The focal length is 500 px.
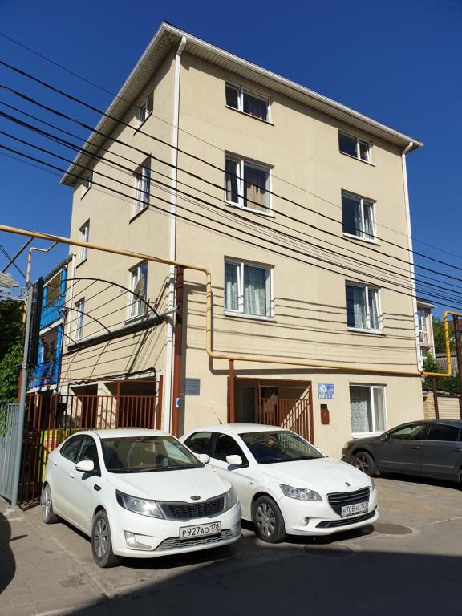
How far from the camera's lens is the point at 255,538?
6.92 meters

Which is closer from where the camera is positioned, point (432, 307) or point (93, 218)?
point (93, 218)

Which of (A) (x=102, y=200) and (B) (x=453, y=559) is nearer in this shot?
(B) (x=453, y=559)

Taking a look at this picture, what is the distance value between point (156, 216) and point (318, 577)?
9659 mm

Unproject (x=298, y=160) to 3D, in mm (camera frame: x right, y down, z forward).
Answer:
(2050, -4475, 15078)

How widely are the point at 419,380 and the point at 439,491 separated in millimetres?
6035

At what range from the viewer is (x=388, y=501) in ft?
30.7

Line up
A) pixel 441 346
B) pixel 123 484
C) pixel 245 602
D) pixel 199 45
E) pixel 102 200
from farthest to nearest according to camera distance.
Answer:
pixel 441 346 > pixel 102 200 > pixel 199 45 > pixel 123 484 > pixel 245 602

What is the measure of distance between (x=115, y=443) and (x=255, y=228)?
8.13 meters

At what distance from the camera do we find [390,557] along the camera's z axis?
602 cm

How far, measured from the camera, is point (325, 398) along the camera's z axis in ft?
44.9

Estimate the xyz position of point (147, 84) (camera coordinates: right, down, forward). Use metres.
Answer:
(-2.46, -6.57, 14.66)

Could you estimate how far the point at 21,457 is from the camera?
888 centimetres

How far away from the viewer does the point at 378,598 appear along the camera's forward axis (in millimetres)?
4715

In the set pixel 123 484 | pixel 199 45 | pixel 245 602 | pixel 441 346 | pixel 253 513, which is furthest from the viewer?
pixel 441 346

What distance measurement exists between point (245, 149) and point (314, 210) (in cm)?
278

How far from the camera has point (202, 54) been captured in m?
13.4

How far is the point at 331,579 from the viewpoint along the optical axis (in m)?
5.23

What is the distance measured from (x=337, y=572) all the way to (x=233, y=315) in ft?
25.2

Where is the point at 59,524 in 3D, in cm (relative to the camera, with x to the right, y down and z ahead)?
(-260, 328, 757)

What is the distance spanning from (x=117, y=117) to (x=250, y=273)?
24.1ft

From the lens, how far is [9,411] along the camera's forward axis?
9.42 m
